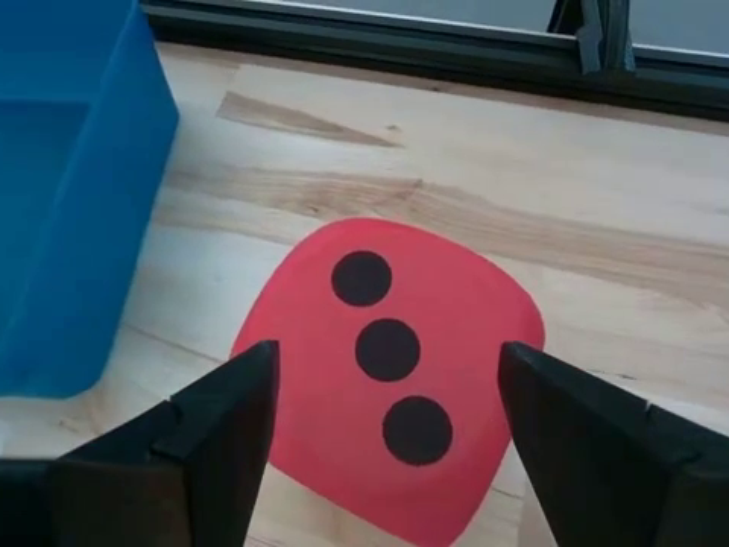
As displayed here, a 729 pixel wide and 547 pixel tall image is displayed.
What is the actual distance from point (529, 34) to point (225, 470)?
257 mm

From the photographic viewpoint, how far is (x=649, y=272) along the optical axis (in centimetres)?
21.5

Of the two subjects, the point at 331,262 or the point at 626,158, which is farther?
the point at 626,158

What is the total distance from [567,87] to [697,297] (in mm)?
117

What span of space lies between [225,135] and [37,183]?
0.11 metres

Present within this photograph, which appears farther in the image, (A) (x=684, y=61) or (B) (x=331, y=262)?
(A) (x=684, y=61)

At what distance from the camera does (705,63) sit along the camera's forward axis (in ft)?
0.77

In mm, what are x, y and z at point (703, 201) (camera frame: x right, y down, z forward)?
(152, -32, 226)

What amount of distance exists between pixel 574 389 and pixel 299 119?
224 mm

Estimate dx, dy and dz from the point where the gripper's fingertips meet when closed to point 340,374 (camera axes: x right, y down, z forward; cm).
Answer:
(-1.2, 0.8, 2.2)

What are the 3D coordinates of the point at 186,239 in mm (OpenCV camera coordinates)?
(-90, -17, 243)

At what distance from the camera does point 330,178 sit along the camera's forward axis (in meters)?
0.25

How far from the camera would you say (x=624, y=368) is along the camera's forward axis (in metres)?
0.20

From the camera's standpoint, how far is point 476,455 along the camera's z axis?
0.12 m

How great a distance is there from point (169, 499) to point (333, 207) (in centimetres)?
19.7

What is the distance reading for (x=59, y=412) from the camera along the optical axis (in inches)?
8.37

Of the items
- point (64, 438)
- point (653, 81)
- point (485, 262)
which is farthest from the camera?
point (653, 81)

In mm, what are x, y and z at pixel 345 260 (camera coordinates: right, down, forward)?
(-6, -4, 144)

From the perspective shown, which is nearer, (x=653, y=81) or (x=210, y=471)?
(x=210, y=471)

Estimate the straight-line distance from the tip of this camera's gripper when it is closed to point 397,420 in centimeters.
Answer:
2.5

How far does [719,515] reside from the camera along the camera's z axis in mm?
52

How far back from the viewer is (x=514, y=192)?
0.24m

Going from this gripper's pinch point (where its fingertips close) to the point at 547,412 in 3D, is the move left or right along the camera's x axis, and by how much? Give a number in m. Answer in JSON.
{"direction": "right", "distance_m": 0.026}

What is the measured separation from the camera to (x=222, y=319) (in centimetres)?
22.4

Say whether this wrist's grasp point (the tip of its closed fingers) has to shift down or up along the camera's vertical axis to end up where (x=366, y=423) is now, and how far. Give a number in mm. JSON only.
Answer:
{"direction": "down", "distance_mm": 19}

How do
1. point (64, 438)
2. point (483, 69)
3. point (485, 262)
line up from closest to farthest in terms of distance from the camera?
point (485, 262)
point (64, 438)
point (483, 69)

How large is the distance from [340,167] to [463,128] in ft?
0.22
